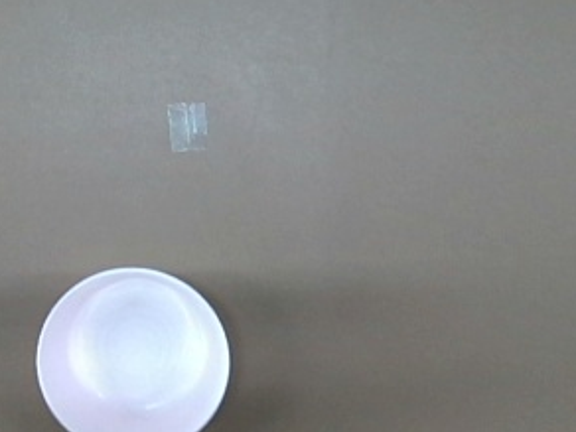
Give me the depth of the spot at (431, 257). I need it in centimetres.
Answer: About 52.4 centimetres.
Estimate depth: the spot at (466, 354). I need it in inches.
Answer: Looks like 20.9 inches.
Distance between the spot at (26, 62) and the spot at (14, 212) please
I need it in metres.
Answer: roughly 0.097 metres
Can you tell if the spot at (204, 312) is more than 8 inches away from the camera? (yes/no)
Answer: Yes
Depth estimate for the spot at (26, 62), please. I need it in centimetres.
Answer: Roughly 48.3 centimetres.
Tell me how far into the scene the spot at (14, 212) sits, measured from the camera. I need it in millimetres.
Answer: Roughly 487 millimetres from the viewpoint.
